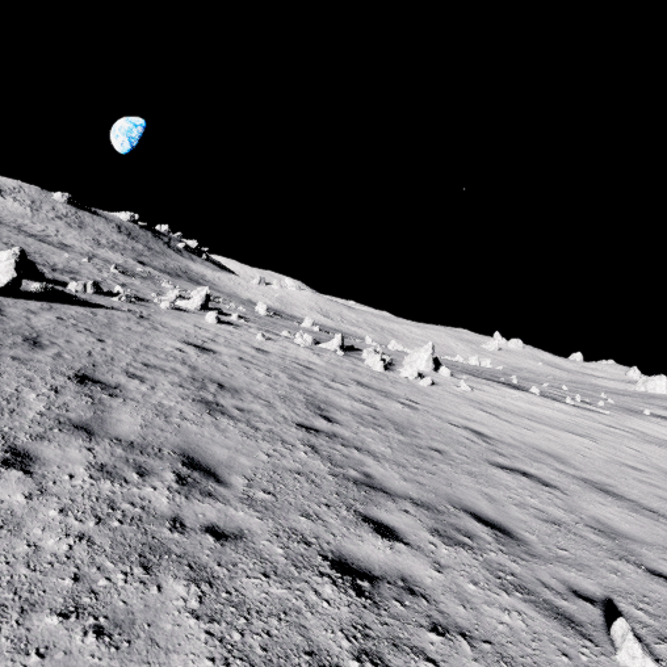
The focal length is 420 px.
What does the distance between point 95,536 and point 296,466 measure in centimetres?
305

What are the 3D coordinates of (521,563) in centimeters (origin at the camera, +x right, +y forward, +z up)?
(226, 528, -278)

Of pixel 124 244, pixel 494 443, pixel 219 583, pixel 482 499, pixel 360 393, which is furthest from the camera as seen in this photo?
pixel 124 244

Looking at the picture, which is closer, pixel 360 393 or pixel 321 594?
pixel 321 594

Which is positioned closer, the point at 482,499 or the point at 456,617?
the point at 456,617

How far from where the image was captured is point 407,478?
7014 millimetres

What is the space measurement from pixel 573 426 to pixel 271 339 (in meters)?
12.8

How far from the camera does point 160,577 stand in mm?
3345

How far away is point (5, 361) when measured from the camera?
23.0 ft

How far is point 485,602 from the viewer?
4.31 meters

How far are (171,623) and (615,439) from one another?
1629 cm

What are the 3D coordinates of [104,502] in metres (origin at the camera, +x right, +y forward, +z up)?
(-2.25, 4.06, -1.65)

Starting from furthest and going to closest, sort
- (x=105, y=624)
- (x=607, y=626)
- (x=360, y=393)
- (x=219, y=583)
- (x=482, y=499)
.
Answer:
(x=360, y=393) > (x=482, y=499) > (x=607, y=626) > (x=219, y=583) > (x=105, y=624)

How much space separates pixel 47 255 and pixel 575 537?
123 ft

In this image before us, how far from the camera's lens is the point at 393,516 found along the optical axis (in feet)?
18.2

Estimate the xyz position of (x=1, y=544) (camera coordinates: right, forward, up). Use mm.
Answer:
(-2561, 3173, -1627)

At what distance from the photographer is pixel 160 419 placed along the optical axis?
6.54 m

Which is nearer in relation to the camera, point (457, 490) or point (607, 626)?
point (607, 626)

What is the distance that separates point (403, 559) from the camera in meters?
4.62

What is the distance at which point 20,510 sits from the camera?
3.60 metres

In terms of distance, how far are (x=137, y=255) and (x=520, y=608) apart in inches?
3039

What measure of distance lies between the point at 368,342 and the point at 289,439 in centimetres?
3757

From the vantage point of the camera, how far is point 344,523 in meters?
5.02
